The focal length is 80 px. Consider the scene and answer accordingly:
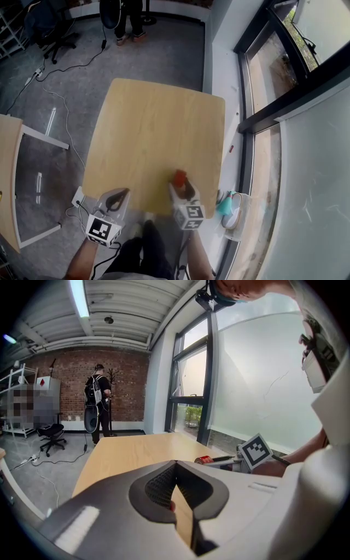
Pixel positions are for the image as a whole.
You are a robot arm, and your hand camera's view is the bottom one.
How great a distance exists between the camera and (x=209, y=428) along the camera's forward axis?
0.904 metres

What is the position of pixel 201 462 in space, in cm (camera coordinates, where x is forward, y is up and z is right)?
(24.9, -14.0, 8.5)

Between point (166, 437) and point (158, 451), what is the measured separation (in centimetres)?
20.4

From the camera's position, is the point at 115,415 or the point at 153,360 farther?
the point at 115,415

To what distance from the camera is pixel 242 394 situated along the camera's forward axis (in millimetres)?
613

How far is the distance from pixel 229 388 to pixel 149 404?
1649 mm

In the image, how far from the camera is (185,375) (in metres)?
1.384

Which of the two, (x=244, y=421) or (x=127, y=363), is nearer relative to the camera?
(x=244, y=421)

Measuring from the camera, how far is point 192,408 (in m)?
1.359

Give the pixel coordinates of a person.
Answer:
[102,382]

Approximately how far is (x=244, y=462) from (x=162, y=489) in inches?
8.12

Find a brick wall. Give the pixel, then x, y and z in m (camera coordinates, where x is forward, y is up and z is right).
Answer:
(128, 389), at (2.143, 0.891, -1.347)

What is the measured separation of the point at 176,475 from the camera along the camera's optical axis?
9.9 cm

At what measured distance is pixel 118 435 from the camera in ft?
6.640

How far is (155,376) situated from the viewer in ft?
5.076

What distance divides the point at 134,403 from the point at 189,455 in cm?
241.9

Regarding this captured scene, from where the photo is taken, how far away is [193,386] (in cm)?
125.5

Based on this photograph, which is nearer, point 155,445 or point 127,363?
point 155,445

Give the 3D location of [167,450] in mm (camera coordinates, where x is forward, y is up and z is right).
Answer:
(427, -169, -40)
